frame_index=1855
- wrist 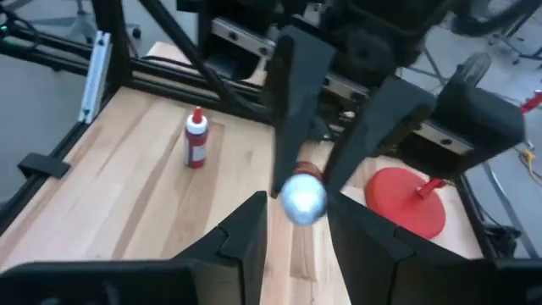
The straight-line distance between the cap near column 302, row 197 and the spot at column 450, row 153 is 12.9 cm.
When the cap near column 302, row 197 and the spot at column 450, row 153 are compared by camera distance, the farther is the spot at column 450, row 153.
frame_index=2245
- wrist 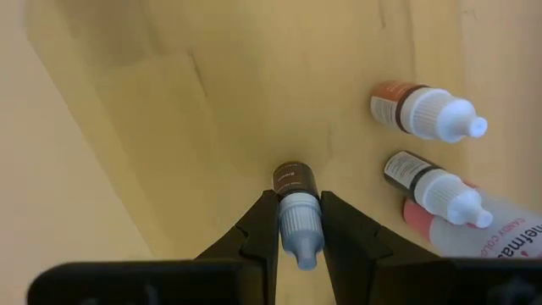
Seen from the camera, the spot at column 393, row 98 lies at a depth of 10.6 cm.
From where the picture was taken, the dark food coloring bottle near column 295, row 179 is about 11.1 cm away.
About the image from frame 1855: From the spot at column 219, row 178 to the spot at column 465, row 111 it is 37.0 cm.
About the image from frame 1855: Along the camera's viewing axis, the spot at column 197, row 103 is 54.9 cm out.
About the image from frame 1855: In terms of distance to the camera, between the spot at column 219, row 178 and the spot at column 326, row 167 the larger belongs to the spot at column 219, row 178.
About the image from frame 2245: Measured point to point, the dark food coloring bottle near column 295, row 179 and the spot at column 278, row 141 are 2.1 cm apart.
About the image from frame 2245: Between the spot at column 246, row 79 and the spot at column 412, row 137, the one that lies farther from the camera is the spot at column 412, row 137.
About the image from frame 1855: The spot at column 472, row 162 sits 16.3 cm from the camera.
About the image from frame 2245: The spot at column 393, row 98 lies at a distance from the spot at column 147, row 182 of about 10.8 cm.
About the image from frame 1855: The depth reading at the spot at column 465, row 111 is 14.9 cm.
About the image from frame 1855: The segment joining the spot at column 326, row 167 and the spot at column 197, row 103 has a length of 45.9 cm.
